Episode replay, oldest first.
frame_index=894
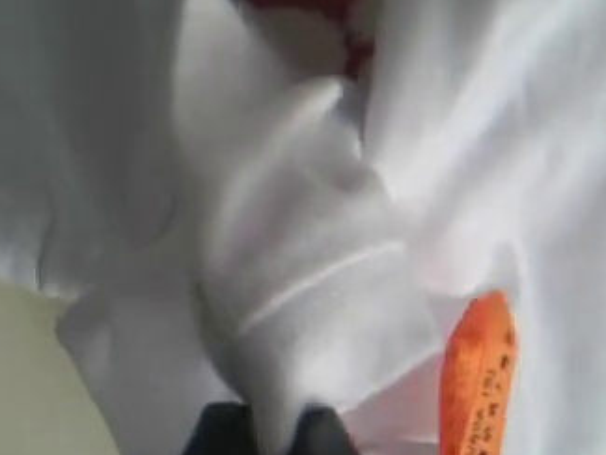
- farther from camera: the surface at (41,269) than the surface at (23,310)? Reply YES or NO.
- NO
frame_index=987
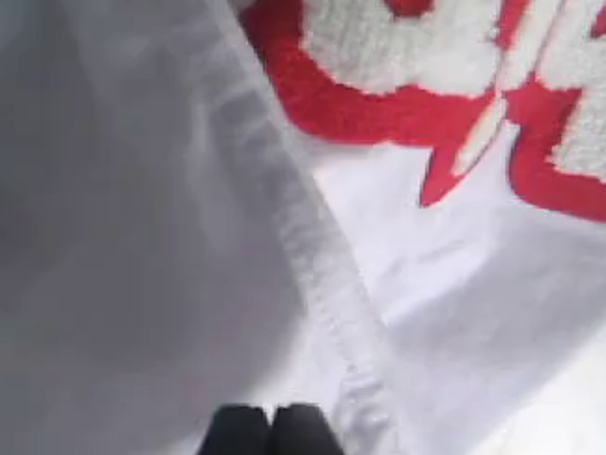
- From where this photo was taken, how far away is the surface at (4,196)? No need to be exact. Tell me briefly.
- 7 inches or so.
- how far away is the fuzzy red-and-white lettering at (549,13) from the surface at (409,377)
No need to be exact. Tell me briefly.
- roughly 4 inches
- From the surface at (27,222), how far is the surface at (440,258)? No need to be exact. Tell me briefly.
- 4 inches
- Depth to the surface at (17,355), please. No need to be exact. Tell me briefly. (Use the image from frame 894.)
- Depth: 11 inches.
